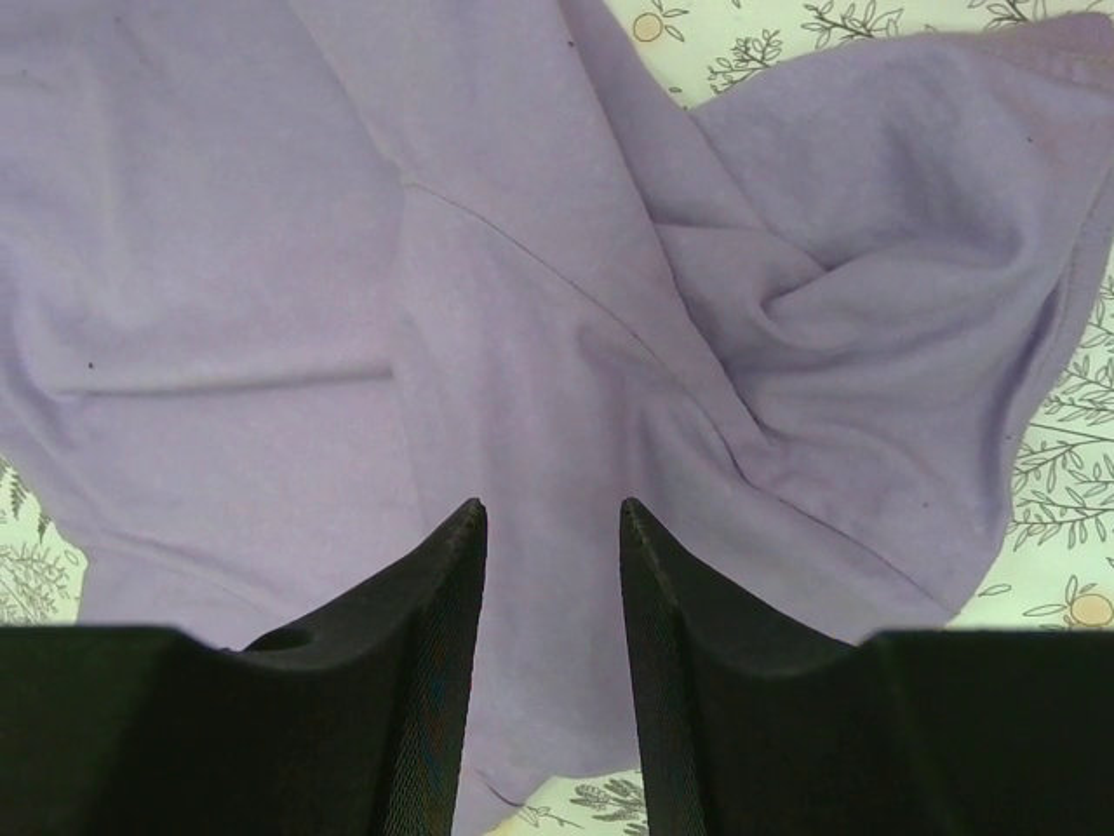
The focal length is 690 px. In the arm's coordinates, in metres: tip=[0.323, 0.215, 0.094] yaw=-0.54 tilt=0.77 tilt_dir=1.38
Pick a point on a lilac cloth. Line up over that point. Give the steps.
Lilac cloth: pixel (357, 265)
Going straight down, the gripper lands at: (612, 464)
Offset right in the picture ≈ -0.099 m
Offset up in the picture ≈ 0.061 m
Picture right, in the arm's axes = (cos(yaw), sin(yaw)) = (cos(-0.54), sin(-0.54)) = (0.858, -0.514)
Picture up, in the arm's axes = (-sin(yaw), cos(yaw)) = (0.514, 0.858)
Move = offset right * picture right + offset up * picture up = -0.099 * (0.858, -0.514) + 0.061 * (0.514, 0.858) = (-0.054, 0.103) m
New position = tip + move = (0.323, 0.215) + (-0.054, 0.103) = (0.269, 0.318) m
Length of the move = sqrt((-0.054)^2 + 0.103^2) = 0.116 m
Lined up to begin with (within 0.02 m)? 0.116 >= 0.02, so no
